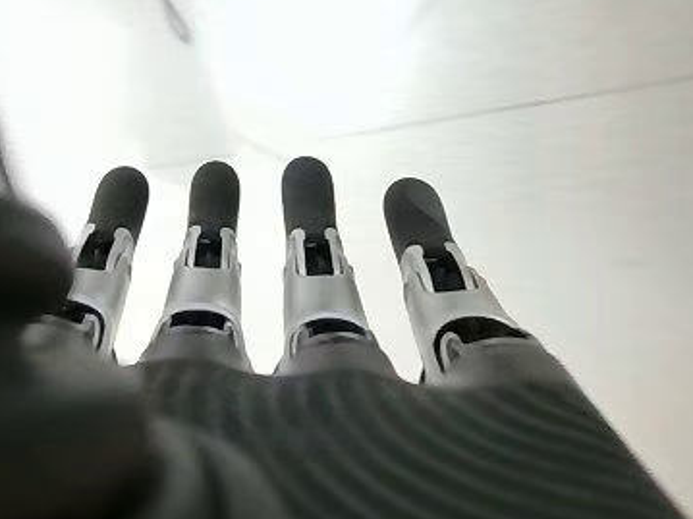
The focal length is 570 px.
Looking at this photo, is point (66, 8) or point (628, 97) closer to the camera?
point (66, 8)

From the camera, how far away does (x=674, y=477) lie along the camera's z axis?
31.57 inches

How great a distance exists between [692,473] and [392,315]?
16.50 inches

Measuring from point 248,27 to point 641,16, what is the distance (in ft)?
1.187

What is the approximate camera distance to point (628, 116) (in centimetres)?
62.1

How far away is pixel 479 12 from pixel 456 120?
10.0 centimetres

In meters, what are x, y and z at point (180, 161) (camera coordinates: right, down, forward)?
(-0.155, -0.093, 0.522)

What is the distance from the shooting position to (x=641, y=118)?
2.049 feet

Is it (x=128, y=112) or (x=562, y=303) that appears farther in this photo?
(x=562, y=303)

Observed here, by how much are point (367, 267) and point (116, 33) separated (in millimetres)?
340

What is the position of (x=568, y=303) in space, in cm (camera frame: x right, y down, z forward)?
(22.9, 4.3, 69.5)

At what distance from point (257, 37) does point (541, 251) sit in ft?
1.213

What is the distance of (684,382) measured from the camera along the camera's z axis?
760 mm

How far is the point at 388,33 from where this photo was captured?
1.746 ft

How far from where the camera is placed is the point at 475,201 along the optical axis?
0.622m

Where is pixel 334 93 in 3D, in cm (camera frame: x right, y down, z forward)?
(-0.9, -15.7, 54.1)

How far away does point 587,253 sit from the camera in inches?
26.58

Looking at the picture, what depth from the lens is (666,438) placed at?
0.780m

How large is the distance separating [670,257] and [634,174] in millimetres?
107

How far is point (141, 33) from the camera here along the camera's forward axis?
0.468 meters
